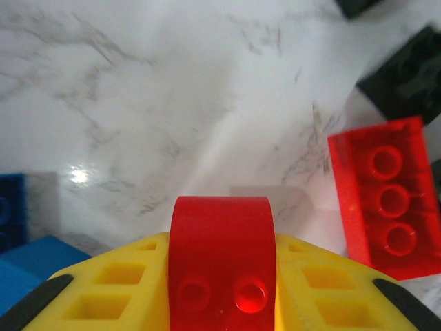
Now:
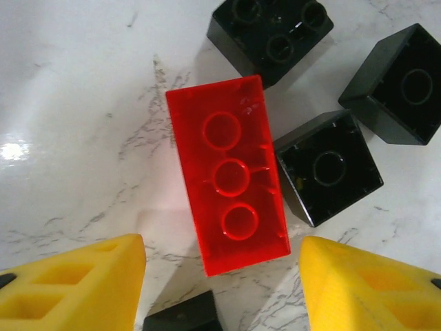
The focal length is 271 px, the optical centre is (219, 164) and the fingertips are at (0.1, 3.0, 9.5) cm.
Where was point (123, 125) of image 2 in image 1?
[286, 156]
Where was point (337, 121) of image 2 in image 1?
out of view
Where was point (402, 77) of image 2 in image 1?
out of view
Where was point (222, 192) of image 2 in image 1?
[385, 213]
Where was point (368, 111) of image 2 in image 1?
out of view
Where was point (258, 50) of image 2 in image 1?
[413, 99]
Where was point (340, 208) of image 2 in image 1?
out of view
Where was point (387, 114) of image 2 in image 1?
out of view
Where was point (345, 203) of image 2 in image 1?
out of view
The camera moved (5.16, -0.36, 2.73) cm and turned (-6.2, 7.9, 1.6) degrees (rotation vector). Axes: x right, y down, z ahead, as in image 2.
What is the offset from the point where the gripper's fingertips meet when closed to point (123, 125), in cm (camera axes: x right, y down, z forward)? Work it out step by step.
Same point in image 1: (286, 156)
Lens distortion: small
Without the rotation = (286, 156) rotated by (6.2, -7.9, -1.6) degrees = (247, 126)
Shift in x = 247 - 123 = 124 px
Pixels from centre = 247 - 219 = 28 px
Depth = (focal length * move right - pixels from centre * move ahead) / shift = (271 * 5.16 - 28 * 2.73) / 124 = (1398.36 - 76.44) / 124 = 1321.92 / 124 = 10.7 cm
Right of the camera = (x - centre x) * depth / focal length = (123 - 219) * 10.7 / 271 = -3.8 cm
Down from the camera = (y - centre y) * depth / focal length = (125 - 164) * 10.7 / 271 = -1.5 cm
Offset = (right, down, depth) - fingertips = (-3.8, -1.5, 10.7) - (0.1, 3.0, 9.5) = (-3.9, -4.5, 1.2) cm
Is that point where the fingertips would close? no
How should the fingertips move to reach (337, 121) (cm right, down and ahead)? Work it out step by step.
Same point in image 1: out of view, so can't triangulate
Depth by eye: about 9.5 cm
Right of the camera = (x - centre x) * depth / focal length = (337 - 219) * 9.5 / 271 = 4.1 cm
Down from the camera = (y - centre y) * depth / focal length = (121 - 164) * 9.5 / 271 = -1.5 cm
Offset = (right, down, depth) - fingertips = (4.1, -1.5, 9.5) - (0.1, 3.0, 9.5) = (4.0, -4.5, 0.0) cm
Is that point where the fingertips would close? no
